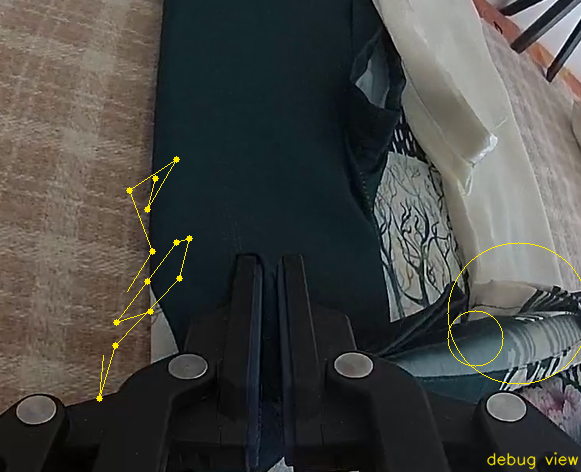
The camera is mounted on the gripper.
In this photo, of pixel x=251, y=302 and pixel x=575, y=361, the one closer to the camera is pixel x=251, y=302.
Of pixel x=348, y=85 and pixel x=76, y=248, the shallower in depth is pixel x=76, y=248.
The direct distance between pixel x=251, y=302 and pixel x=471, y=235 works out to 166 mm.
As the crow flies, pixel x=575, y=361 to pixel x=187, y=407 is 241 mm.
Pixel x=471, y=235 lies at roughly 237 mm from the camera.
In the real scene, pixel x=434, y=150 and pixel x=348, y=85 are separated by 60 mm, point to point.
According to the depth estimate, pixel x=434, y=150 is 240 mm from the camera.
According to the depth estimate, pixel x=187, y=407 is 79 mm from the camera.
